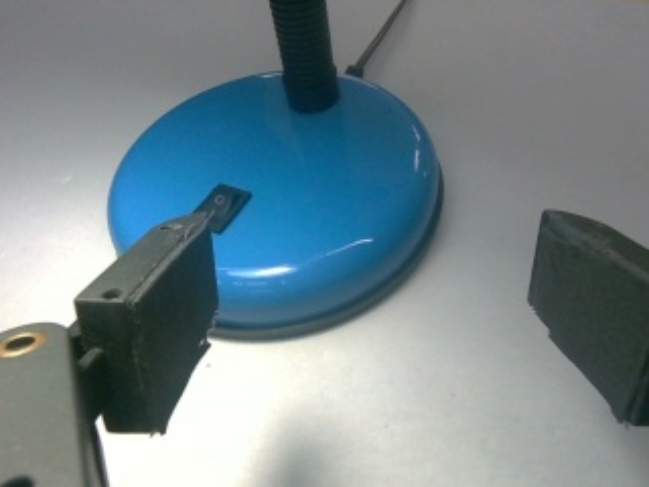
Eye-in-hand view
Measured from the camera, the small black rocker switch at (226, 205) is 0.162 m away.
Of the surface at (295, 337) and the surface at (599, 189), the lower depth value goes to the surface at (295, 337).
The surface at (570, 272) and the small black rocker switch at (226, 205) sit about 0.116 m from each other.
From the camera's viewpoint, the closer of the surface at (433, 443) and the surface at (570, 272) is the surface at (570, 272).
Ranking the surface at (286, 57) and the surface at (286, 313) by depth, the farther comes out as the surface at (286, 57).
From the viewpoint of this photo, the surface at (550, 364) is 0.139 m away.
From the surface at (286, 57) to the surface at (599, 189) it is 0.142 m.
